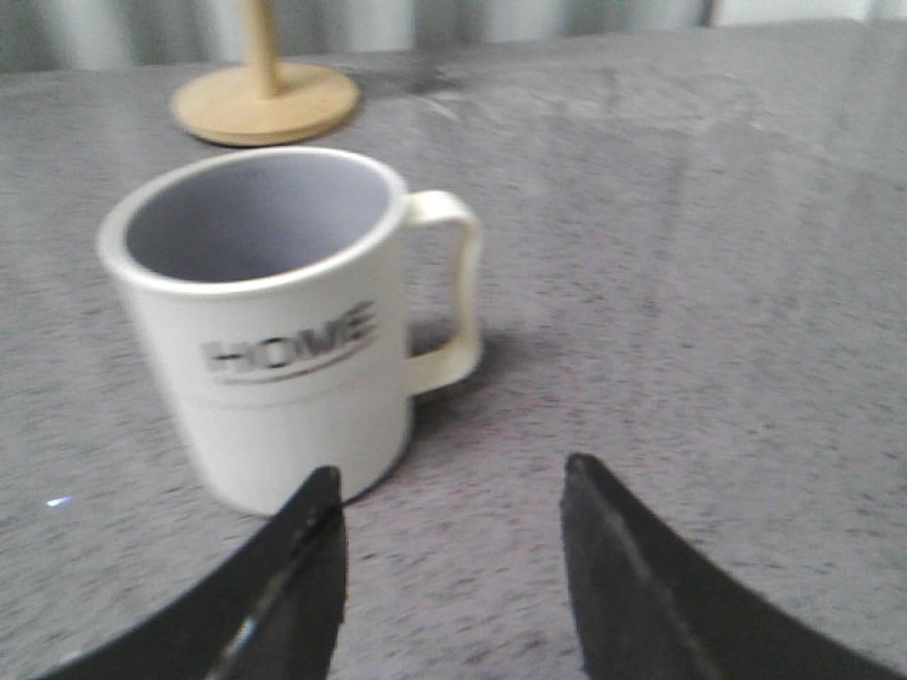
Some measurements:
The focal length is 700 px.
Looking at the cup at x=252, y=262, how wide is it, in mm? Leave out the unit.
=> 111
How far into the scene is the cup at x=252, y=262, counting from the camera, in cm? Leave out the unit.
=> 24.0
